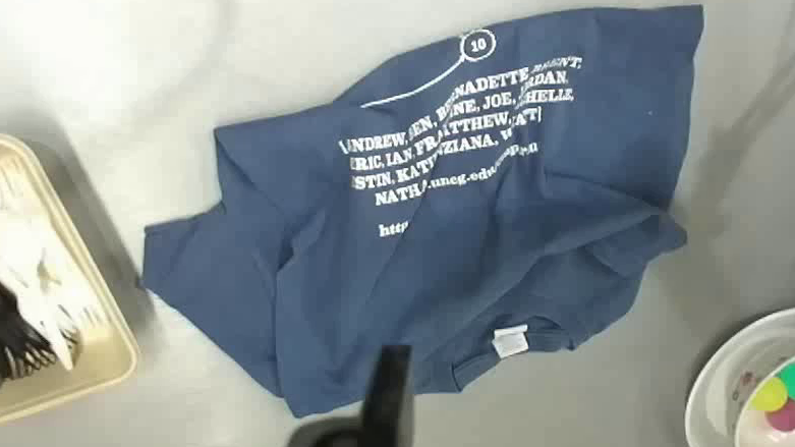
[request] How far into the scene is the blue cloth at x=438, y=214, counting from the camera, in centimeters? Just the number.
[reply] 66.4
